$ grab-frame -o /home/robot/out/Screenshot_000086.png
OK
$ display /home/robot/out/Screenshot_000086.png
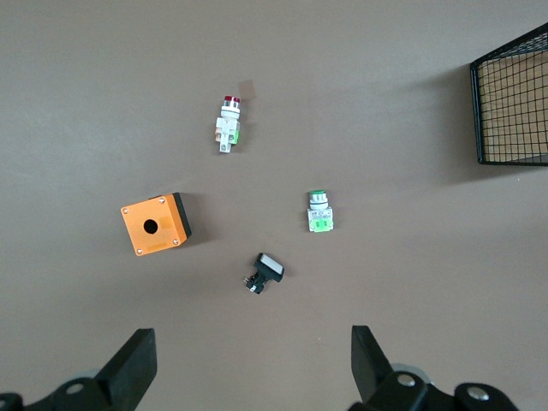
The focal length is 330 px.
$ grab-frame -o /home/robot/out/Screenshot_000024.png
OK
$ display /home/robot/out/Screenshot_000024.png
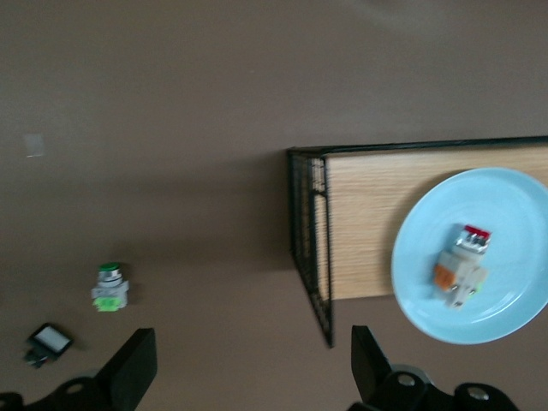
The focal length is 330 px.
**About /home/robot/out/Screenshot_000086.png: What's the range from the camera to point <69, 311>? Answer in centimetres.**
about 58.3 centimetres

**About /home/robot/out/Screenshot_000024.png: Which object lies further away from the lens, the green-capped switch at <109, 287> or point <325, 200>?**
the green-capped switch at <109, 287>

